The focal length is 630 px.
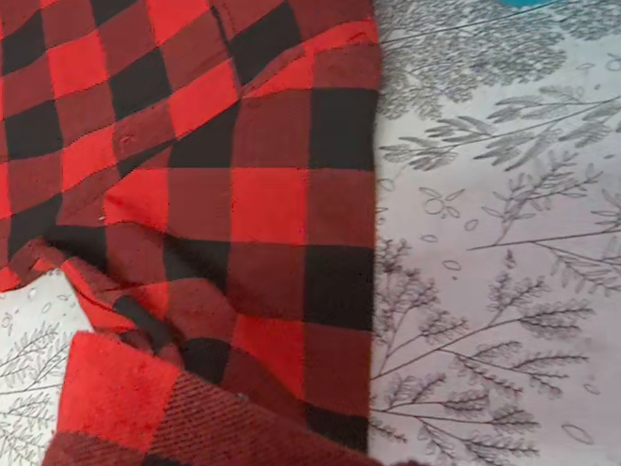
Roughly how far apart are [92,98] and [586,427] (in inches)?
12.34

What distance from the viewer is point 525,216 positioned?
1.106 ft

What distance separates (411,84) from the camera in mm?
380

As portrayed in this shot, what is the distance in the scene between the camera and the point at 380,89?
0.37 metres

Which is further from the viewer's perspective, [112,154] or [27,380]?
[112,154]

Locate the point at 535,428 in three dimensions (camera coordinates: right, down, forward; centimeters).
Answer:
(8.0, 7.2, 30.0)

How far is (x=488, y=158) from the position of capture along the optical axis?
0.35 metres

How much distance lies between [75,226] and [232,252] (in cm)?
10.2

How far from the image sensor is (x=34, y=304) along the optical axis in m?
0.36

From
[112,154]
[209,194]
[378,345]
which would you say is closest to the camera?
[378,345]

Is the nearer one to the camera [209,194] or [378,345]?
[378,345]

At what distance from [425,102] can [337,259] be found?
94mm

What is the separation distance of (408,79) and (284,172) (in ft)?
0.27

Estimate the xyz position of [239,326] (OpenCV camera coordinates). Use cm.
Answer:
(-3.8, 4.5, 33.2)

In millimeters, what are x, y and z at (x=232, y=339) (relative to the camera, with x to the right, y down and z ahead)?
(-40, 50, 328)

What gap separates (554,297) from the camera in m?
0.32

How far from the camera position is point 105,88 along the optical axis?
0.42 metres

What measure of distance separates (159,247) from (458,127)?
16.0cm

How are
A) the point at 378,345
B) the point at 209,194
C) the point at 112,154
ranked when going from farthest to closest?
the point at 112,154 → the point at 209,194 → the point at 378,345

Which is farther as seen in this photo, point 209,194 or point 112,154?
point 112,154

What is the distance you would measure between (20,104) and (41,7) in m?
0.08

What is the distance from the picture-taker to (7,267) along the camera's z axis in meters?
0.37

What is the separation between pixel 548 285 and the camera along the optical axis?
12.68 inches
